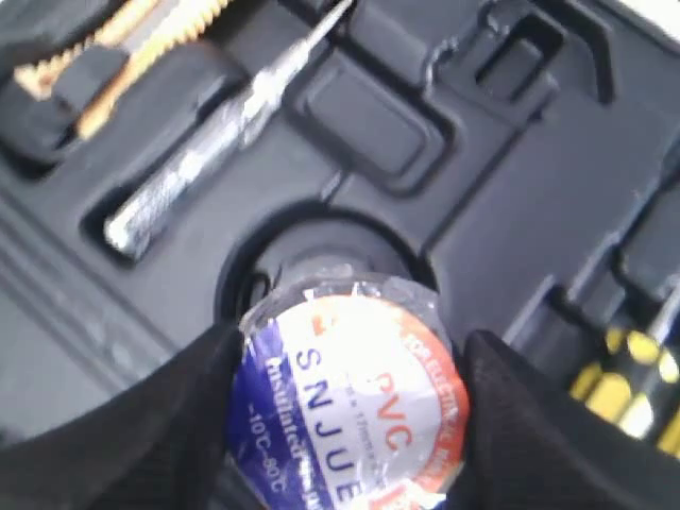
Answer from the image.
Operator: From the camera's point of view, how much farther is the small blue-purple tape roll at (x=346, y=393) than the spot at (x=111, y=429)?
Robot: 1.1 inches
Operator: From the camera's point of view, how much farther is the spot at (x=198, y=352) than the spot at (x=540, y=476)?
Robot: 0.8 inches
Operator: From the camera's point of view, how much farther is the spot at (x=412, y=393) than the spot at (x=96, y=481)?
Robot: 1.7 inches
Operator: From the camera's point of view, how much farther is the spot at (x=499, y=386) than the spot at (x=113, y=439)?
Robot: 1.0 inches
